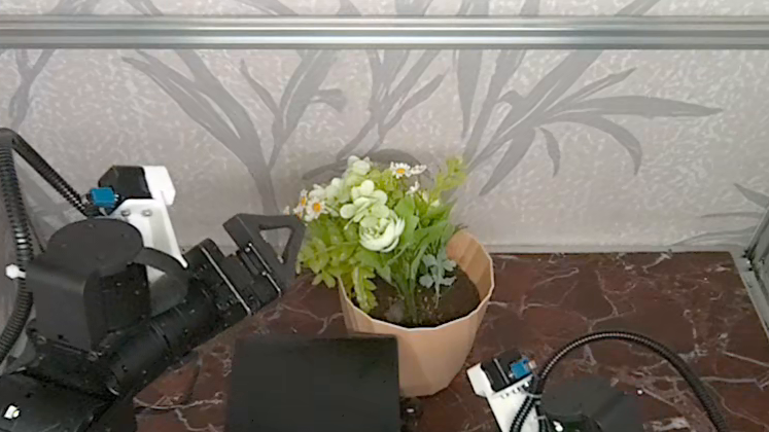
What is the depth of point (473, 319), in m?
0.919
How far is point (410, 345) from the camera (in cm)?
91.0
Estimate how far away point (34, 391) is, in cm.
46.6
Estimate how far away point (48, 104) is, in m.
1.057
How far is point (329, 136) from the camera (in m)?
1.107
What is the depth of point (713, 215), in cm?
121.9
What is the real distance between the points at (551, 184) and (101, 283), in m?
0.874
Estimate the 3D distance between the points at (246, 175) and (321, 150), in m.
0.127
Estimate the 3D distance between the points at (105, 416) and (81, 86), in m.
0.721
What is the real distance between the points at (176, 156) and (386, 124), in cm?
31.7
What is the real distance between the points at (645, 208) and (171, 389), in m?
0.791
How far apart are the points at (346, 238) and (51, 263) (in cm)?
43.8
